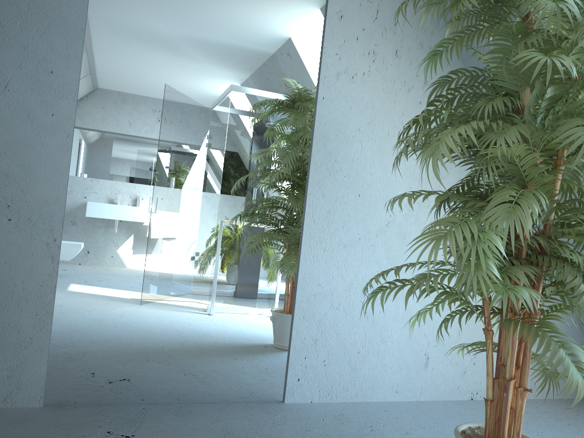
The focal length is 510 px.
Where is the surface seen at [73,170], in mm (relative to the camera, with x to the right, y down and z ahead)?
(-947, -211, 2190)

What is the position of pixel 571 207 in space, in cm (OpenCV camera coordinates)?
(93, -4, 168)

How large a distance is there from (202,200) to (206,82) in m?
0.55

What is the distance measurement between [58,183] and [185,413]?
45.3 inches

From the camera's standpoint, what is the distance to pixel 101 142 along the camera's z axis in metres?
2.22

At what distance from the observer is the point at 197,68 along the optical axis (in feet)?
7.72

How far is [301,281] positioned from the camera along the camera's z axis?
2.54 metres

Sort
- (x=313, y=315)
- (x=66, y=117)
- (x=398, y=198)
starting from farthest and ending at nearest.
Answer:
1. (x=313, y=315)
2. (x=66, y=117)
3. (x=398, y=198)

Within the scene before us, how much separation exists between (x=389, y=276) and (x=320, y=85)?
1.06m

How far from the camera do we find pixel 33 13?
2109 millimetres

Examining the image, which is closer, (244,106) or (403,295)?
(244,106)

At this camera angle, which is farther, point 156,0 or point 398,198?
point 156,0

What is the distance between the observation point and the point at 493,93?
73.0 inches

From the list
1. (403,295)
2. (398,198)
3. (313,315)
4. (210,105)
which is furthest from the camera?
(403,295)

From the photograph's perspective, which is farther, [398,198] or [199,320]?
[199,320]

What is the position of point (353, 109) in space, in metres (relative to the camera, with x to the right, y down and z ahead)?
(0.32, -0.57, 2.60)

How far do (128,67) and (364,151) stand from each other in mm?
1213

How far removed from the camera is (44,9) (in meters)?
2.12

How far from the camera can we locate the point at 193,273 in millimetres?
2372

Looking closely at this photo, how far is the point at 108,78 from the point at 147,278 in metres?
0.90

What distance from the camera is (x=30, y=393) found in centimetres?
214

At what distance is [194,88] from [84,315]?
44.8 inches

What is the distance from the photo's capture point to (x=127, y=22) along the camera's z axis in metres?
2.25
